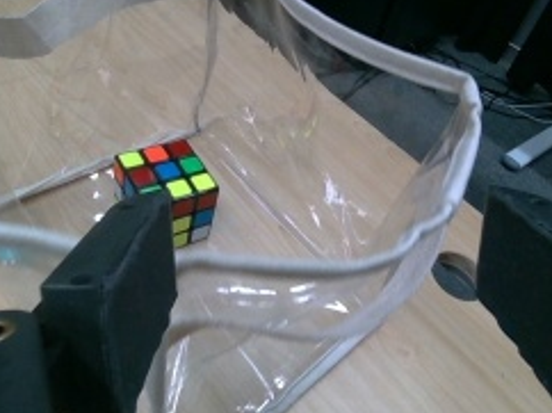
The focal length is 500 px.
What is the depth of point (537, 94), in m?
1.991
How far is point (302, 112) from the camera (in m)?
0.525
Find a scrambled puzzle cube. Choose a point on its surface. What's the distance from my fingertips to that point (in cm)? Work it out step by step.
Where the fingertips would meet: pixel (326, 213), depth ≈ 11.2 cm
Scrambled puzzle cube: pixel (153, 167), depth ≈ 34.7 cm
Forward = object depth - fingertip depth = 34.7 - 11.2 = 23.5 cm
Right of the fingertips ≈ -10.2 cm
Down from the fingertips ≈ -1.8 cm
Distance = √(forward² + right² + down²) = √(23.5² + (-10.2)² + (-1.8)²) = 25.7 cm
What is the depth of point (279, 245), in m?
0.398
